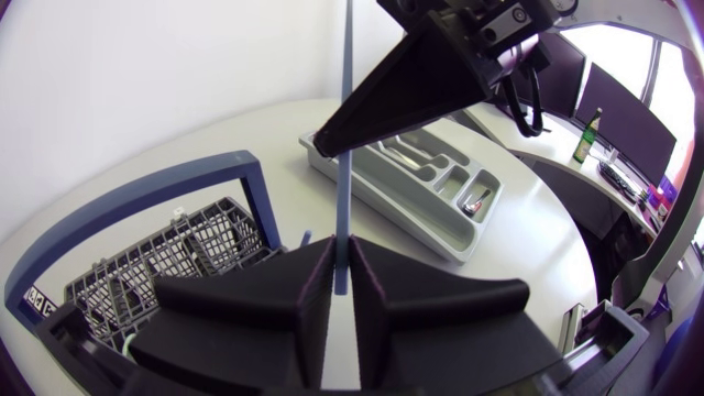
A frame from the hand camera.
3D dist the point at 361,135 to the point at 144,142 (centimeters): 62.2
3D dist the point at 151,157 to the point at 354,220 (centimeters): 47.6
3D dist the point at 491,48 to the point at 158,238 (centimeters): 27.5
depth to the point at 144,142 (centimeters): 47.4
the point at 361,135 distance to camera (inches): 4.3
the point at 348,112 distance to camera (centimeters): 10.8
